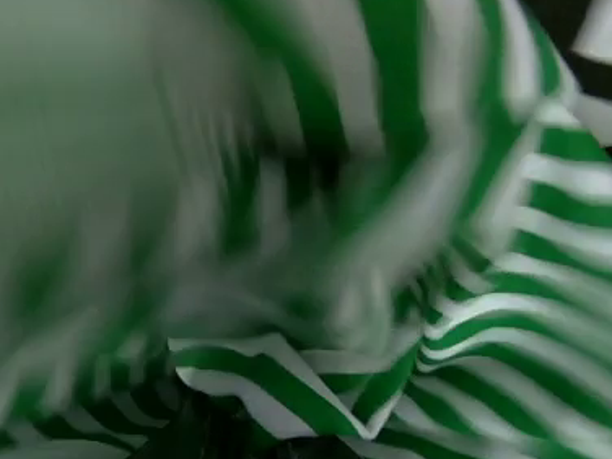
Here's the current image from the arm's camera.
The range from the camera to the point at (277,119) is 14 cm.
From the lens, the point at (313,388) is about 12 cm away.
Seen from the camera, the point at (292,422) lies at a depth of 10 cm.
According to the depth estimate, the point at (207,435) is 10 cm from the camera.
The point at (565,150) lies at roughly 15 cm from the camera.
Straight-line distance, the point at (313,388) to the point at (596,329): 8 cm.
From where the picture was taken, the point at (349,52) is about 14 cm away.
